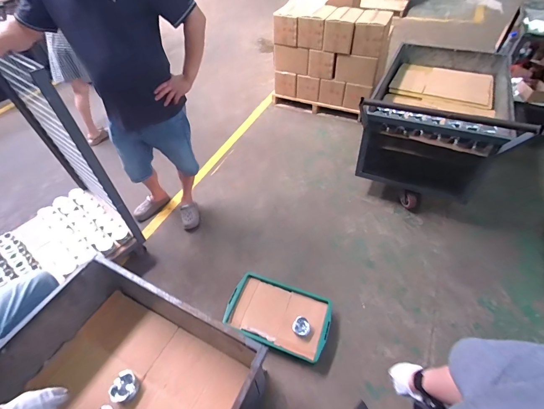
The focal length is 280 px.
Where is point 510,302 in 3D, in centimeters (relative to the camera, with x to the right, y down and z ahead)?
(124.8, 51.5, 147.6)

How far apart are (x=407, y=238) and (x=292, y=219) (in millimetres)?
749

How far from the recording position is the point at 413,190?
72.49 inches

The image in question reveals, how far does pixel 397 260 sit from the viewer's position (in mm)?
1684

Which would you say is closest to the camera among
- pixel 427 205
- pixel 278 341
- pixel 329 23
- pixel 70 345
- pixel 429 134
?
pixel 70 345

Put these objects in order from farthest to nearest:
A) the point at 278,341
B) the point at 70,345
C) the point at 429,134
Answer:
the point at 429,134, the point at 278,341, the point at 70,345

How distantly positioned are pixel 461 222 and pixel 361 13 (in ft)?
5.476

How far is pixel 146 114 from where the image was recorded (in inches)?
52.97

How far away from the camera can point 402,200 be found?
1.907 m

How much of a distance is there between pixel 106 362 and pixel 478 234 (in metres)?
1.996

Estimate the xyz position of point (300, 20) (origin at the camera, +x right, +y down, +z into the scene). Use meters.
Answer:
(0.221, -1.414, 2.168)

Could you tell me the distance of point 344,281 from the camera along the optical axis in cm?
158.7

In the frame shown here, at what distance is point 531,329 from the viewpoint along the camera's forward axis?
55.15 inches

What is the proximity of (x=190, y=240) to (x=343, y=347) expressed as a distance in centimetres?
113.4

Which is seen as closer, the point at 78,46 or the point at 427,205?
the point at 78,46

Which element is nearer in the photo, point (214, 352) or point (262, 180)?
point (214, 352)

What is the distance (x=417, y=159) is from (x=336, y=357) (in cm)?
119.4

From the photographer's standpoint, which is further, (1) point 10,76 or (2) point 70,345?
(1) point 10,76

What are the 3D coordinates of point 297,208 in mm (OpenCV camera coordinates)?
(186, 32, 2038)

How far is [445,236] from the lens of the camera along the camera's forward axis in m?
1.744

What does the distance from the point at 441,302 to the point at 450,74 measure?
164.6cm

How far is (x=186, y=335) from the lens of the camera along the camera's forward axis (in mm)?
1116

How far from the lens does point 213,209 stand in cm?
204.8
